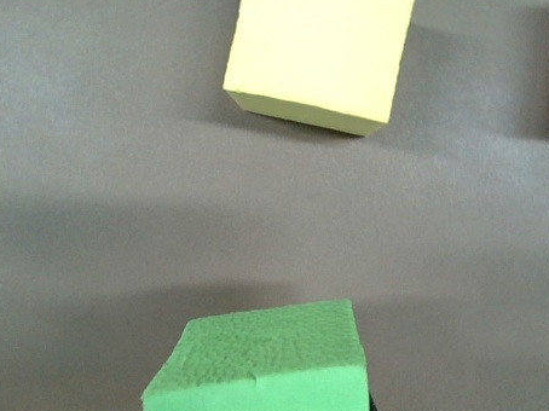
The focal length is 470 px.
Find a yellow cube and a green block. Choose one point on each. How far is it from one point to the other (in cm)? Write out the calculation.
Yellow cube: pixel (322, 27), depth: about 17.1 cm
Green block: pixel (258, 401), depth: about 11.6 cm
Offset across the image: about 12.0 cm
Depth offset = 17.1 - 11.6 = 5.5 cm
Distance = sqrt(offset across the image^2 + depth offset^2) = sqrt(12.0^2 + 5.5^2) = 13.2 cm
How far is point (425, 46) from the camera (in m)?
0.230
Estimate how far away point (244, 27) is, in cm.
17.2
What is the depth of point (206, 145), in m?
0.235
